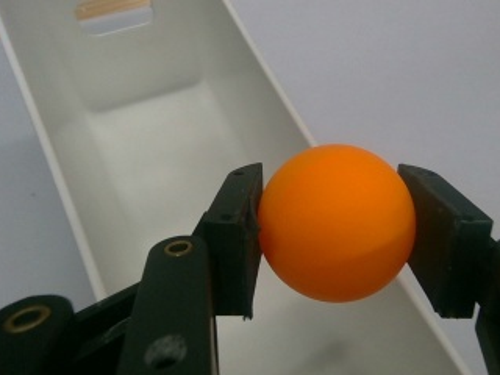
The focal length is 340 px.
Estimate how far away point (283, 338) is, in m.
0.203
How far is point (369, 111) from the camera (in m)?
0.278
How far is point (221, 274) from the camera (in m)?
0.078
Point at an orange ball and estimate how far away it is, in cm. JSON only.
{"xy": [357, 253], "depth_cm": 7.9}
